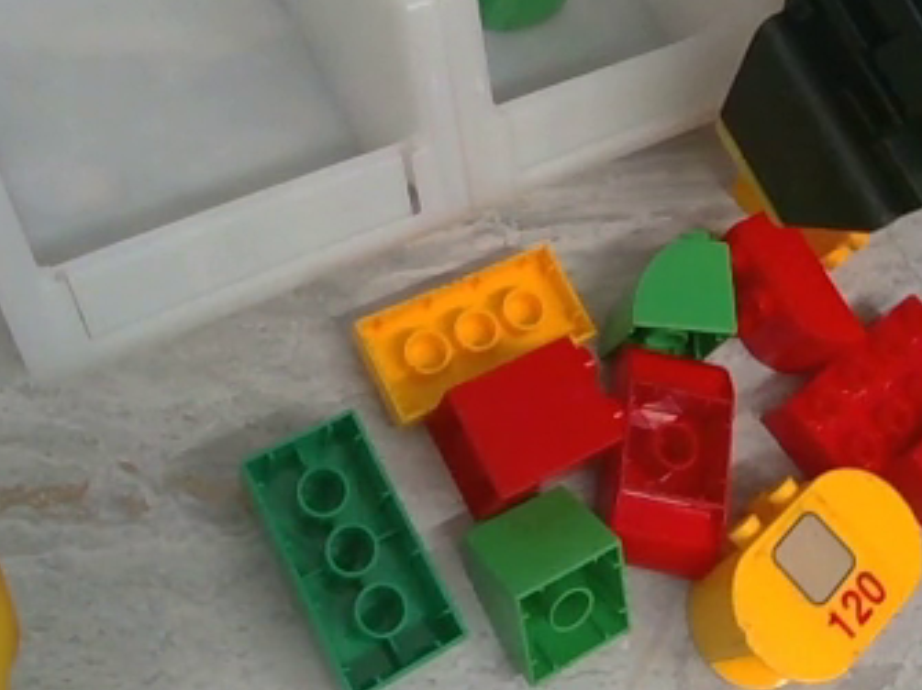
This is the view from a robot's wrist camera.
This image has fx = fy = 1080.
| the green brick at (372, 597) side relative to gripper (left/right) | Left |
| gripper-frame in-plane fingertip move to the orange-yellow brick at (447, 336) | Left by 1.1 inches, down by 3.7 inches |
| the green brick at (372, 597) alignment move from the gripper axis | Left by 1.6 inches, down by 5.0 inches |
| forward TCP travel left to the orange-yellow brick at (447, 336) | 7.6 inches |
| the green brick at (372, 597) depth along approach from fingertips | 5.0 inches |
